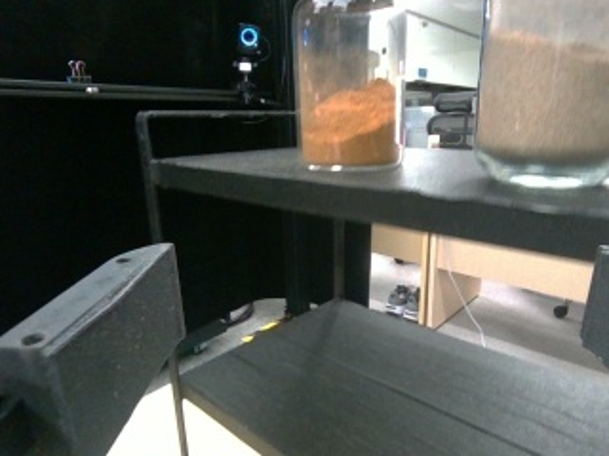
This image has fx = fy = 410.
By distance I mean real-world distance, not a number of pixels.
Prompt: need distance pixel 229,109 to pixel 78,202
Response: It comes to 0.538 m.

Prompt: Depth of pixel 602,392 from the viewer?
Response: Estimated at 0.258 m.

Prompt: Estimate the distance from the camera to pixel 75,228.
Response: Somewhere near 1.122 m.

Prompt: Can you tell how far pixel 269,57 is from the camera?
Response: Roughly 1.375 m.

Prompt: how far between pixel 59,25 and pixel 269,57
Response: I'd say 0.581 m.

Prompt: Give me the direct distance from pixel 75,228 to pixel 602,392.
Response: Roughly 1.176 m in a straight line.

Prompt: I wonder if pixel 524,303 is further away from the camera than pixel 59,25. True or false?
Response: True

